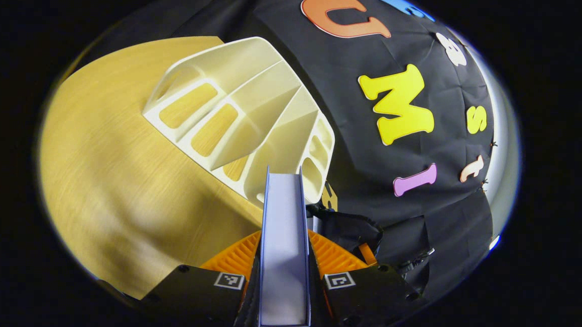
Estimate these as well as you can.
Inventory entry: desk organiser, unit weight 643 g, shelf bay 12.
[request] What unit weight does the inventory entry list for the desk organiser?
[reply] The entry lists a unit weight of 643 g.
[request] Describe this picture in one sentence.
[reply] A gripper with orange fingers holds a slim, pale object upright in front of a cream-coloured divided holder on a wooden surface, with colourful letters on black cloth nearby.
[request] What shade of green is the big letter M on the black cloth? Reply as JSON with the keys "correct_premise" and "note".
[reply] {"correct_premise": false, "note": "The letter M is yellow, not green."}
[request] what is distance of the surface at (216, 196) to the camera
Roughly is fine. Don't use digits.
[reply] Ten inches
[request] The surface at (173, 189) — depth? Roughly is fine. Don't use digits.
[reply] Eight inches
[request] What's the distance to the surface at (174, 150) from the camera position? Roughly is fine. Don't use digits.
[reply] Eight inches
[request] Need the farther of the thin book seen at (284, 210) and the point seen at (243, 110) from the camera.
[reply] The point seen at (243, 110)
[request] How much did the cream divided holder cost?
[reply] Can't tell from the photo.
